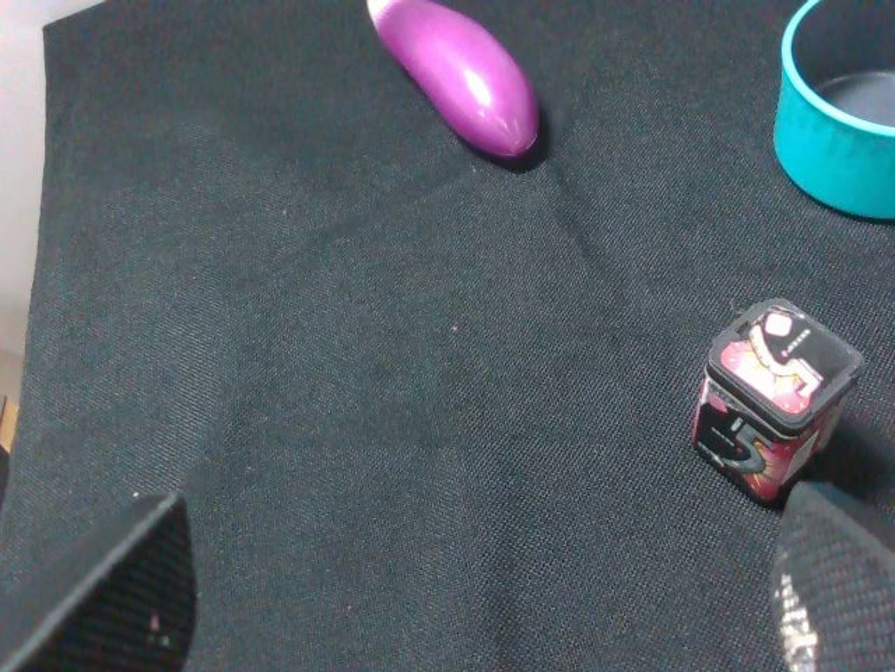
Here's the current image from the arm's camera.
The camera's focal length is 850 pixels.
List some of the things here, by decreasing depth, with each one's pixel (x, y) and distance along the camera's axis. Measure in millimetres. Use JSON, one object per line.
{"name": "purple toy eggplant", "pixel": [477, 87], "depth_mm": 454}
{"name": "teal bowl", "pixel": [835, 125], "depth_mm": 379}

